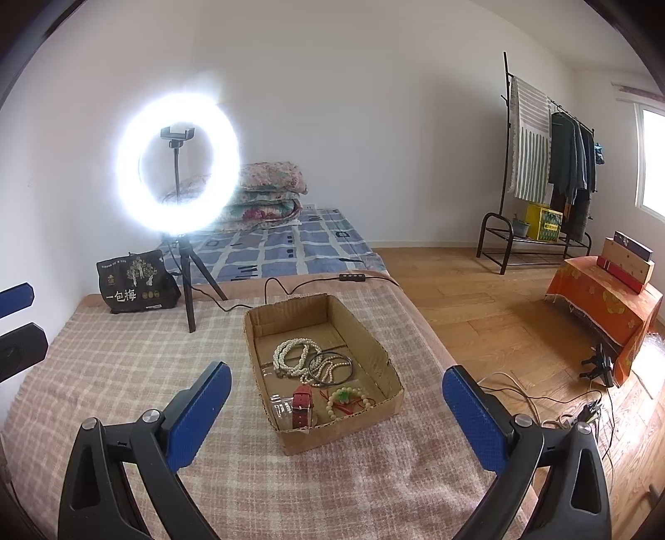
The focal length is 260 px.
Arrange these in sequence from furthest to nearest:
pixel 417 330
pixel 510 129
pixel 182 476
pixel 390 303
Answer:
pixel 510 129 → pixel 390 303 → pixel 417 330 → pixel 182 476

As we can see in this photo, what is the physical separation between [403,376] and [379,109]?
5.602ft

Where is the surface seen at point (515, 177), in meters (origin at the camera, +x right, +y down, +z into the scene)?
(1.266, -0.780, 1.330)

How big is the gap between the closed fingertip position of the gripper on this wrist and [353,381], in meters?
0.259

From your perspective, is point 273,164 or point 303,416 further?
point 273,164

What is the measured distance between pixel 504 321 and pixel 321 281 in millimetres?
954

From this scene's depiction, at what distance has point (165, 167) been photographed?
3.496 ft

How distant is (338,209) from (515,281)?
1.312 meters

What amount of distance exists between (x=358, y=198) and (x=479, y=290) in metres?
1.003

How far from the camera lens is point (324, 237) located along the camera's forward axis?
109.2cm

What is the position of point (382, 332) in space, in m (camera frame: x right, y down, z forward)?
(0.090, 0.084, 0.477)

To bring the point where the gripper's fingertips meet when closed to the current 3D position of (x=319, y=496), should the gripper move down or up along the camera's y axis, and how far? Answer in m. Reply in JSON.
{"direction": "down", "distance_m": 0.193}

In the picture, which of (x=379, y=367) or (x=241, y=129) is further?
(x=241, y=129)

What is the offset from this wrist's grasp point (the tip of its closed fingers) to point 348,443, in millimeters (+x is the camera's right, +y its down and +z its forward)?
(16, 157, 150)

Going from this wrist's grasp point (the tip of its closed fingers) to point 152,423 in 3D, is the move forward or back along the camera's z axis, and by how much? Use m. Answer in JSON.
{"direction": "back", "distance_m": 0.069}

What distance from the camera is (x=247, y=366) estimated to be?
1.301 ft

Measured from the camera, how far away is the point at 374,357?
0.370 metres

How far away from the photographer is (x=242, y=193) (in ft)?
3.633

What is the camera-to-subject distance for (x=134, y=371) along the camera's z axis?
349 millimetres

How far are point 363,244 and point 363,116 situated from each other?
3.487 feet

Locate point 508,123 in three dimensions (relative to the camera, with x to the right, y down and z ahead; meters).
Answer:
(1.178, -1.121, 1.158)

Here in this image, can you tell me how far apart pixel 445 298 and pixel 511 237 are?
73.6 cm

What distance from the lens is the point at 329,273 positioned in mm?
719

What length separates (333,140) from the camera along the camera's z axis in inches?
58.46

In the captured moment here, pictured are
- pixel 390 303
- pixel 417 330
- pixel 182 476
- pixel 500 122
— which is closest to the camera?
pixel 182 476

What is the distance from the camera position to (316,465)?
0.251 m

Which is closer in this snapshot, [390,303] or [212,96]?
[390,303]
